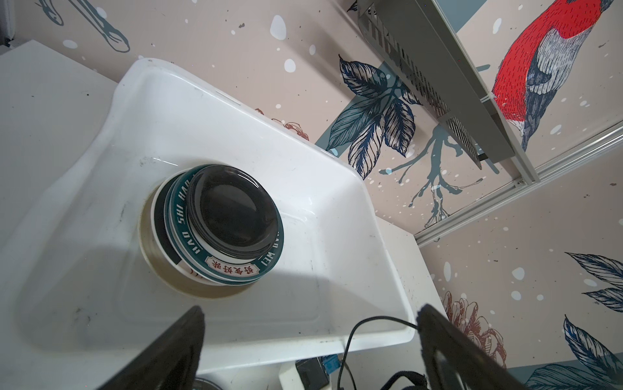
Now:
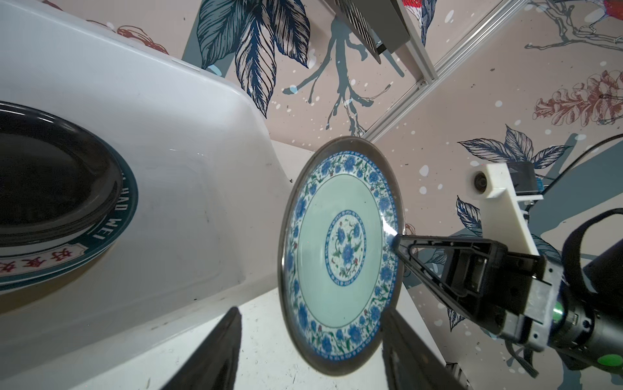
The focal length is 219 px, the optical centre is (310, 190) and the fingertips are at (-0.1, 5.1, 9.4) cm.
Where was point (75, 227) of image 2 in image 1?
[255, 255]
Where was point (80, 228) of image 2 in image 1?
[257, 256]
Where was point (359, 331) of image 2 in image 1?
out of view
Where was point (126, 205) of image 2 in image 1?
[277, 244]
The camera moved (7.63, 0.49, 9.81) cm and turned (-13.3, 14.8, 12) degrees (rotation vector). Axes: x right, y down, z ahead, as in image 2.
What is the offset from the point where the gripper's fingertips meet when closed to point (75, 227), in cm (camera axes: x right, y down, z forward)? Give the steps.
In image 1: (255, 255)
Lens distortion: small
Corrected for the turn = (255, 255) rotated by (13.3, -14.8, -12) degrees = (205, 222)
Disparity in x = 205 - 75 = 130 px
Pixels from centre = 205 - 310 = -105 px
Depth = (focal length × move right - pixels from centre × move ahead) / disparity = (219 × 7.63 - (-105) × 9.81) / 130 = (1670.97 - (-1030.05)) / 130 = 2701.02 / 130 = 20.8 cm
Right of the camera ≈ -22.3 cm
Down from the camera ≈ 3.3 cm
Offset = (right, down, depth) - fingertips = (-22.3, 3.3, 20.8) - (-0.1, 5.1, 9.4) = (-22.2, -1.8, 11.4) cm
Between the fingers? no
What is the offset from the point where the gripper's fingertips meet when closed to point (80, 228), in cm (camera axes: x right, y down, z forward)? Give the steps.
In image 1: (257, 256)
Lens distortion: small
Corrected for the turn = (257, 256) rotated by (13.3, -14.8, -12) degrees = (207, 223)
Disparity in x = 207 - 80 = 127 px
Pixels from centre = 207 - 310 = -103 px
Depth = (focal length × move right - pixels from centre × move ahead) / disparity = (219 × 7.63 - (-103) × 9.81) / 127 = (1670.97 - (-1010.43)) / 127 = 2681.4 / 127 = 21.1 cm
Right of the camera ≈ -22.2 cm
Down from the camera ≈ 3.5 cm
Offset = (right, down, depth) - fingertips = (-22.2, 3.5, 21.1) - (-0.1, 5.1, 9.4) = (-22.1, -1.6, 11.7) cm
Between the fingers? no
